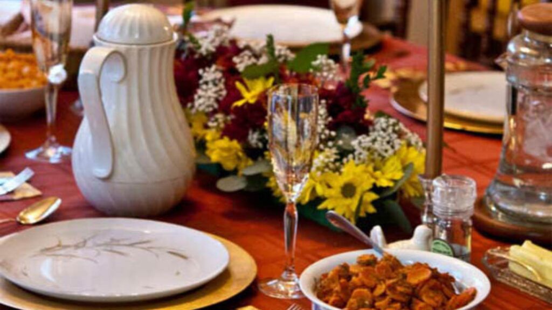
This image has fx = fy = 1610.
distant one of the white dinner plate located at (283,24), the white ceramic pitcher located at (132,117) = white dinner plate
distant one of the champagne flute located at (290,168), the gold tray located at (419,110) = gold tray
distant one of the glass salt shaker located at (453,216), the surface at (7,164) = surface at (7,164)
